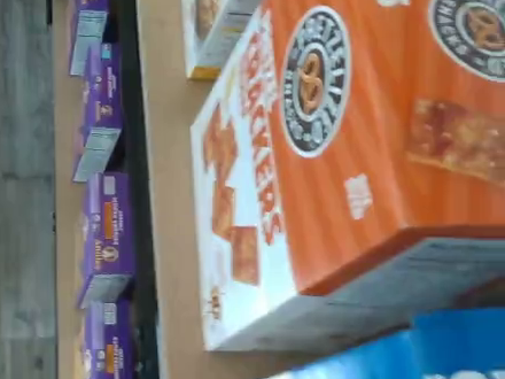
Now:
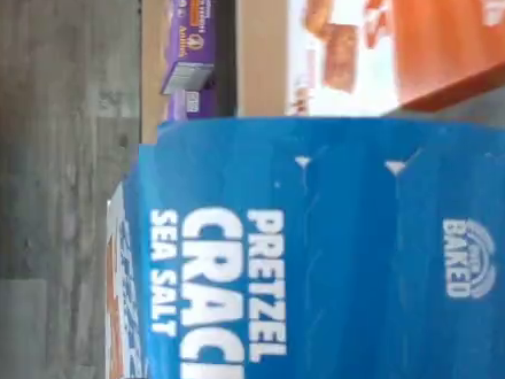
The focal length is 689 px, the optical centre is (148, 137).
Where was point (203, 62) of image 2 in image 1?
[118, 273]
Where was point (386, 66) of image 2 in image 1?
[283, 259]
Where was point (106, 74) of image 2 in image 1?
[21, 293]
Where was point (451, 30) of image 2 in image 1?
[330, 225]
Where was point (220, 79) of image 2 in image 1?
[141, 285]
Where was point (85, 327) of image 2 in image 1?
out of view
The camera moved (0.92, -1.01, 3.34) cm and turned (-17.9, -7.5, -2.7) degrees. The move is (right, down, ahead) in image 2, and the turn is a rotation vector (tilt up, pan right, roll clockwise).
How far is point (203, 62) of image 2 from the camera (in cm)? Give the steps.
In image 1: (118, 273)
Lens distortion: small
Corrected for the turn = (118, 273) rotated by (17.9, 7.5, 2.7) degrees = (208, 56)
Parallax in y = 56 - 62 = -6 px, too small to triangulate
Estimated depth ≈ 82.1 cm
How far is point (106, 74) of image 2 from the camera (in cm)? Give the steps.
In image 1: (21, 293)
Lens distortion: small
Corrected for the turn = (21, 293) rotated by (17.9, 7.5, 2.7) degrees = (113, 70)
Parallax in x = 113 - 106 = 7 px, too small to triangulate
Estimated depth ≈ 108.0 cm
